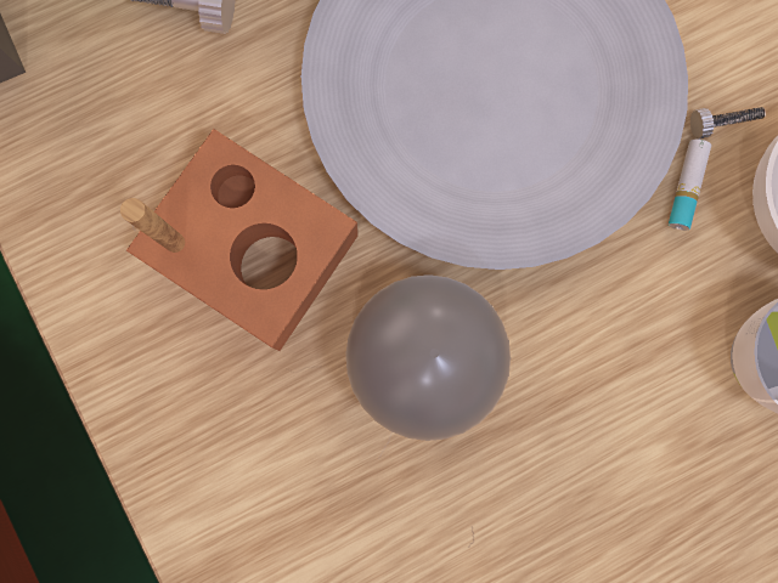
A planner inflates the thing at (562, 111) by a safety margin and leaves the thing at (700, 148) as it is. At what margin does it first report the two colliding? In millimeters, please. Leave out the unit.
12
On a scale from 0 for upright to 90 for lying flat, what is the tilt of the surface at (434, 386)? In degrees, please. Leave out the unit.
67
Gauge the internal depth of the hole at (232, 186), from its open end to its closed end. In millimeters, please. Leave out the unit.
18
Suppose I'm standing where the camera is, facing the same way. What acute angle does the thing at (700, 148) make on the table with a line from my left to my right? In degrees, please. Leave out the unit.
73
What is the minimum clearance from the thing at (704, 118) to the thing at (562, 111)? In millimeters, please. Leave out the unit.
8
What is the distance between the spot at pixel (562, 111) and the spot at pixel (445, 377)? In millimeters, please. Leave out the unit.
161
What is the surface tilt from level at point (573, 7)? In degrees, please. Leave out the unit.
23
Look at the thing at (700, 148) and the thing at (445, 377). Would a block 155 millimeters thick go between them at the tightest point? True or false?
false
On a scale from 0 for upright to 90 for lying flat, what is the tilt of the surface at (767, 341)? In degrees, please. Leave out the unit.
90
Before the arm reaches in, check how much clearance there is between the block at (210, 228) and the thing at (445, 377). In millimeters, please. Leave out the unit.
24
